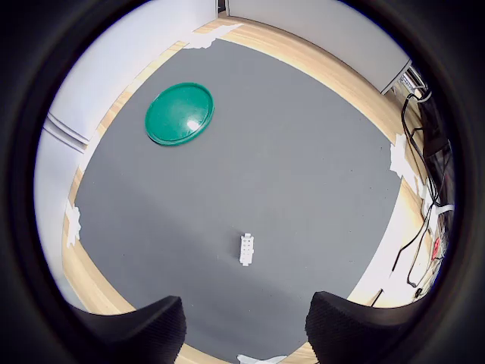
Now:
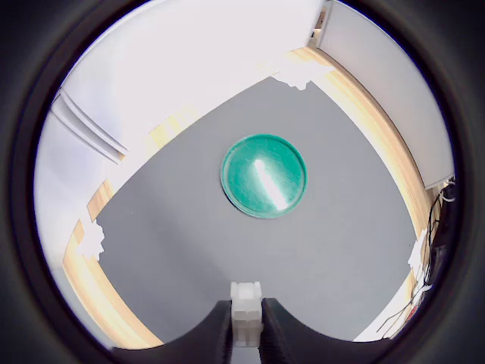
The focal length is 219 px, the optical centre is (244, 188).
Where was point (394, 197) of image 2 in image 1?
[332, 99]
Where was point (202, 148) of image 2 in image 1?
[133, 114]
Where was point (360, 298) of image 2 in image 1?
[332, 217]
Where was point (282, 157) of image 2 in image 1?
[190, 95]
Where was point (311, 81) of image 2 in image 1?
[216, 38]
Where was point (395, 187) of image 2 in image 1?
[331, 91]
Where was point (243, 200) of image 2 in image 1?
[162, 136]
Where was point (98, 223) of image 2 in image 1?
[75, 205]
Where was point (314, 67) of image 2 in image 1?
[222, 29]
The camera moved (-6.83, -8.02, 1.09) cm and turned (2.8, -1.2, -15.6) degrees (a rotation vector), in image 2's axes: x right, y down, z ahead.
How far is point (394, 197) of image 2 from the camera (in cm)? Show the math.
Match in image 1: (332, 99)
Lens distortion: too large to triangulate
Estimated depth ~ 21.9 cm
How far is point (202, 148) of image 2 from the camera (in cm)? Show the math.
Match in image 1: (133, 114)
Lens distortion: too large to triangulate
Estimated depth ~ 22.6 cm
